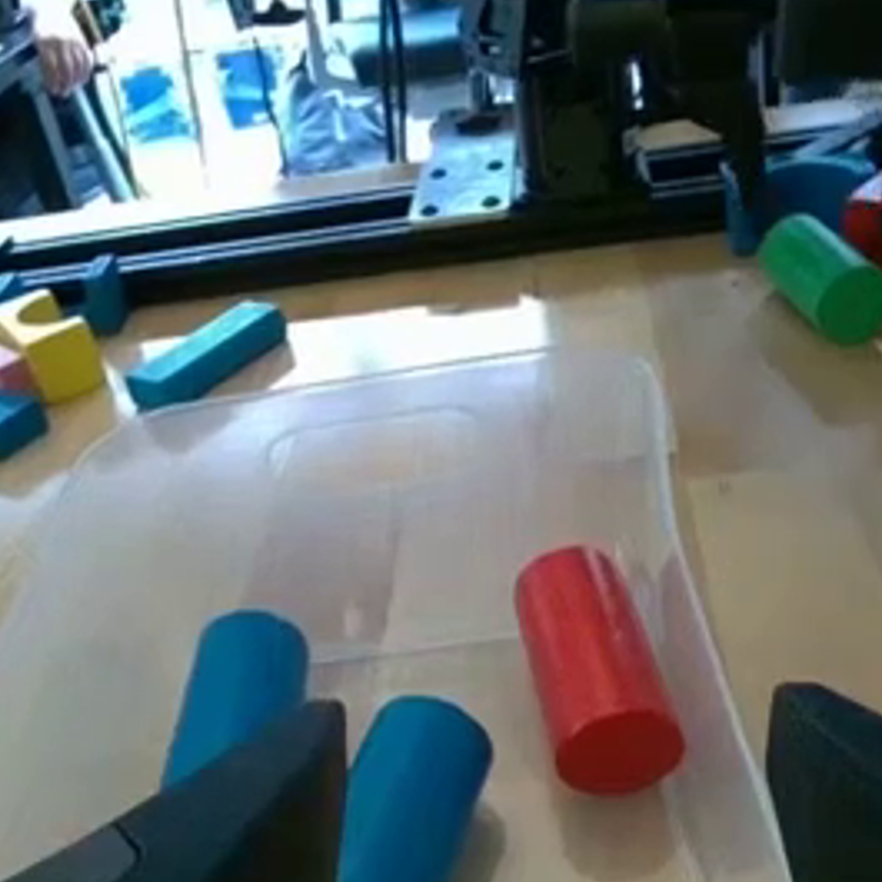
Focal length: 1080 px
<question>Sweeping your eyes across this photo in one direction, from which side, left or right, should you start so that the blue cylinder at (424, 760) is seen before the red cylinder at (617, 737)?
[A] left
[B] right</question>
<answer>[A]</answer>
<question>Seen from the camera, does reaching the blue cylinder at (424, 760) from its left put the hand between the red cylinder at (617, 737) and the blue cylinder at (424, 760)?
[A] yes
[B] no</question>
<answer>[B]</answer>
